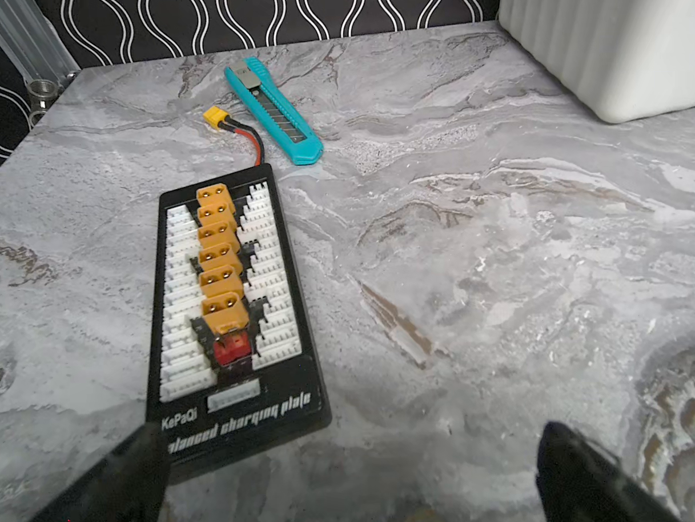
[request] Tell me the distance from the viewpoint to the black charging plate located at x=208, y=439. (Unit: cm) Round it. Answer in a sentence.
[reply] From the lens, the black charging plate located at x=208, y=439 is about 14 cm away.
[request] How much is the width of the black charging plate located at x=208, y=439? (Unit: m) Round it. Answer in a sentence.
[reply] The span of the black charging plate located at x=208, y=439 from edge to edge is 0.07 m.
